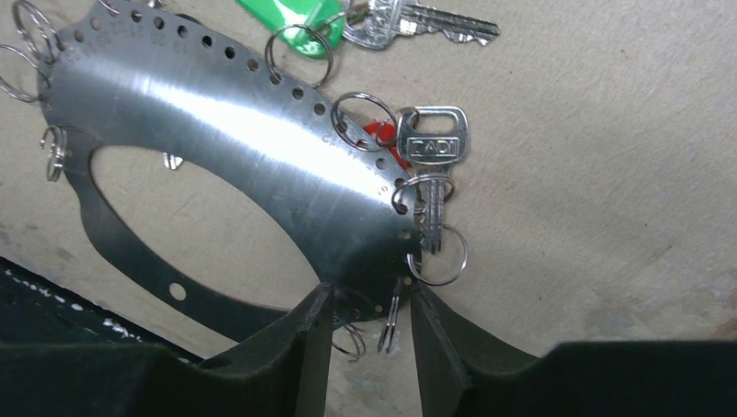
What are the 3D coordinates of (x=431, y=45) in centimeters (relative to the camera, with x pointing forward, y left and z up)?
(13.8, -2.2, 5.6)

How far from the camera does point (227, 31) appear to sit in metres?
0.15

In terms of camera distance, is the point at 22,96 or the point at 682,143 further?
the point at 22,96

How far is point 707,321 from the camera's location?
0.453 ft

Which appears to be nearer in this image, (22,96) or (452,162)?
(452,162)

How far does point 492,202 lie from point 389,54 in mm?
64

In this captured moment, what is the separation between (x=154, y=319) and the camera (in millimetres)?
189

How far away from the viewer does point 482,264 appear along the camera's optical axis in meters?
0.15

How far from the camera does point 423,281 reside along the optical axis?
0.15 m

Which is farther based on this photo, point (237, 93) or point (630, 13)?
point (237, 93)

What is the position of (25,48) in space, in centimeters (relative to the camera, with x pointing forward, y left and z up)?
(17.0, 14.4, 6.7)

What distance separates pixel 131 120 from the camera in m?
0.17

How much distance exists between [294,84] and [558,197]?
104mm

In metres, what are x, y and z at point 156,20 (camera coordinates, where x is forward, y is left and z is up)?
(0.155, 0.081, 0.072)

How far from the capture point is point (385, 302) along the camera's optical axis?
0.16 meters

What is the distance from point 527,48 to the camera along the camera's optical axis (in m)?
0.13

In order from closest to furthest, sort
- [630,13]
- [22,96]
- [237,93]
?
[630,13] < [237,93] < [22,96]

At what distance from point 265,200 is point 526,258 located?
104 mm

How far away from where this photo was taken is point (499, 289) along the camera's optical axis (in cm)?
15.1

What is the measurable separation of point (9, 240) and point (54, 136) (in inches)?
2.47

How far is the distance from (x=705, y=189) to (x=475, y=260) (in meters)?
0.08

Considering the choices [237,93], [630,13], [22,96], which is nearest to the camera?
[630,13]

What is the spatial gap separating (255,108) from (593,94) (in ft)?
0.39
